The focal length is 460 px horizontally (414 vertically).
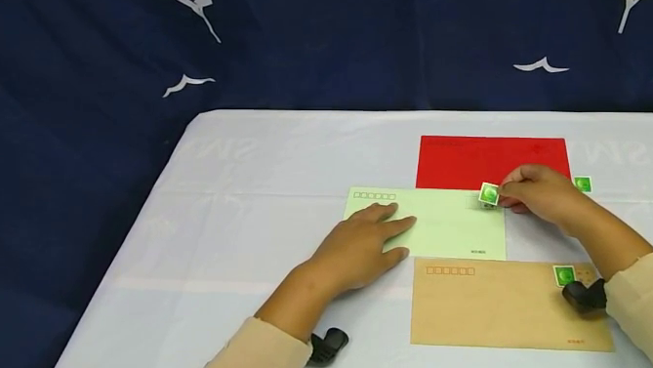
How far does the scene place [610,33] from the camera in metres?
0.544

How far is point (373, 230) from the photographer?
55.7 cm

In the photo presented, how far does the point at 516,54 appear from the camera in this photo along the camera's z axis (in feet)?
2.023

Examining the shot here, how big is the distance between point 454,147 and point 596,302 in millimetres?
310

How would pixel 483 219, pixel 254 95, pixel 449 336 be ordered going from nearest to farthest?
pixel 449 336 → pixel 483 219 → pixel 254 95

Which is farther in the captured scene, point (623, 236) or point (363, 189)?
point (363, 189)

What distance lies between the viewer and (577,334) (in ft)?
1.658

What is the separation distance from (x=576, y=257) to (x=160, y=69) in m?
0.643

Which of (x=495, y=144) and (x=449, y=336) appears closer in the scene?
(x=449, y=336)

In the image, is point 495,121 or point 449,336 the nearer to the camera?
point 449,336

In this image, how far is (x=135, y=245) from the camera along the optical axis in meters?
0.701

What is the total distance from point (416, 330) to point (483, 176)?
0.806ft

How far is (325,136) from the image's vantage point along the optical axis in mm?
752

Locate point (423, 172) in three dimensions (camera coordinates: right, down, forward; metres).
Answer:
(0.142, -0.017, 0.674)

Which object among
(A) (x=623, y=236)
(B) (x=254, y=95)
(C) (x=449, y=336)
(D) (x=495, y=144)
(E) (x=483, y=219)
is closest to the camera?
(A) (x=623, y=236)

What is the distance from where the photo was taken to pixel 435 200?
0.645 m

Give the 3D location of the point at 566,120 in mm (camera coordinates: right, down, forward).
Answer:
(382, -109, 687)

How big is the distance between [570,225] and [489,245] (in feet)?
0.406

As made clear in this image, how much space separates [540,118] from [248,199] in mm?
471

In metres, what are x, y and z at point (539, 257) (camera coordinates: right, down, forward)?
(0.263, 0.104, 0.560)

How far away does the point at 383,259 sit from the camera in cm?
54.6

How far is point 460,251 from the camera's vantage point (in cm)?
59.1

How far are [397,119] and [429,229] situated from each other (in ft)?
0.736
